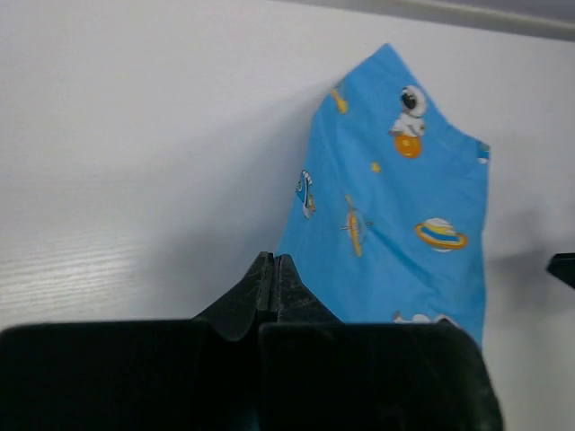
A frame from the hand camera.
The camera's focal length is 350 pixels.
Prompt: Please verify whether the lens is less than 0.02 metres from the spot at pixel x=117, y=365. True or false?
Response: False

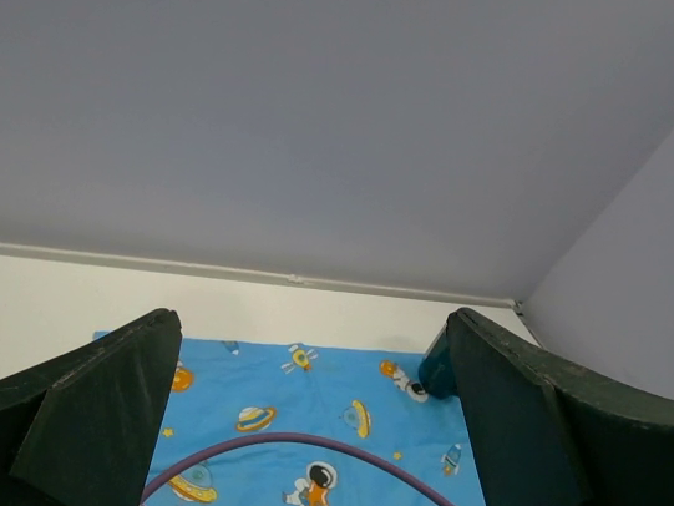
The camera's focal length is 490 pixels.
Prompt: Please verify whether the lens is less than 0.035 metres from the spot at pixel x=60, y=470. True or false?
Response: False

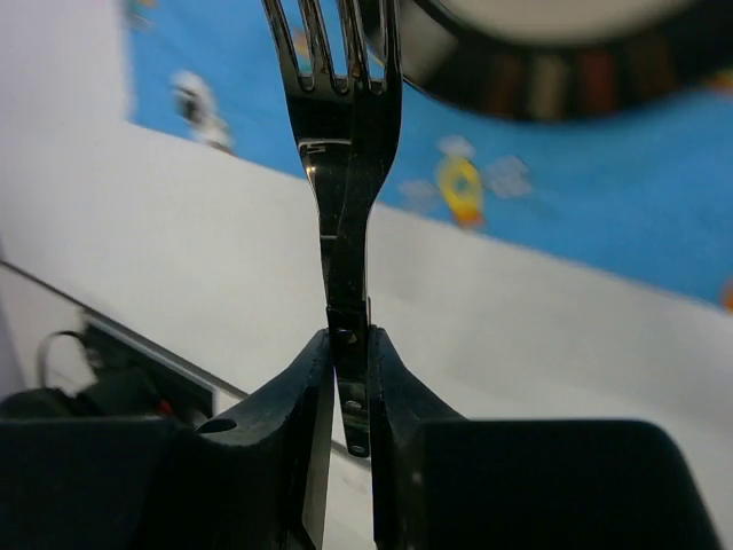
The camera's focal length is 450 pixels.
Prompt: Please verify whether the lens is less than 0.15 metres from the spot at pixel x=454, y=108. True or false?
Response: False

